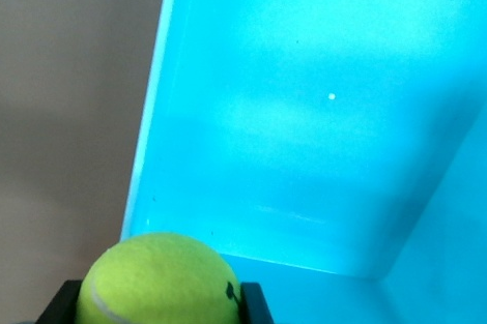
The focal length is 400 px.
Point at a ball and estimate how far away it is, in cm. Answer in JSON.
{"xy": [160, 315], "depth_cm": 12.5}
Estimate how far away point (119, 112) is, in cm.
28.7
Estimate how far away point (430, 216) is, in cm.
31.0
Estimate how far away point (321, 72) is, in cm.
27.6
